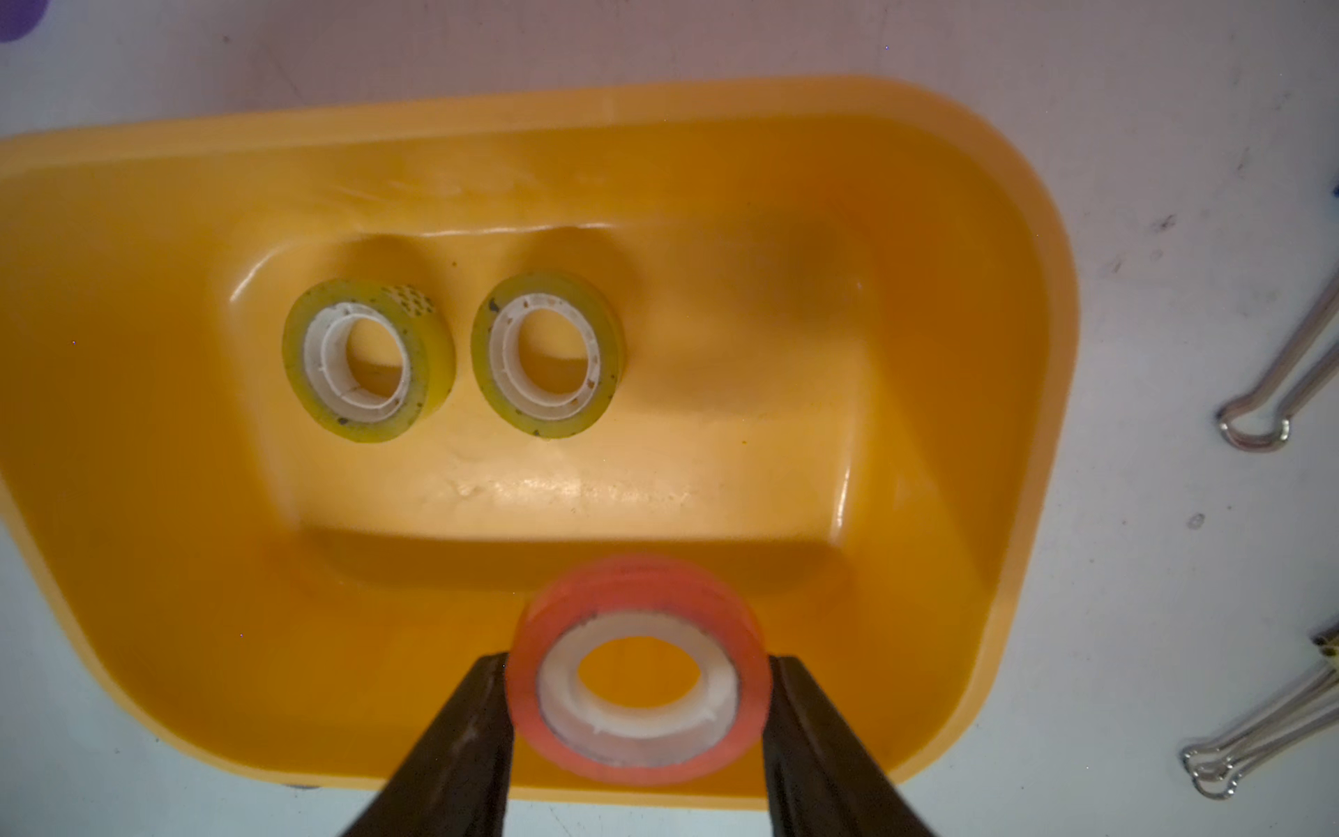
Query: Any idea how wide the red tape roll near (625, 597) is in centimeters?
Result: 4.7 centimetres, roughly.
Query: I want to know how far the red tape roll near (625, 597) is from the camera. Answer in centimeters.
Result: Maybe 8.0 centimetres.
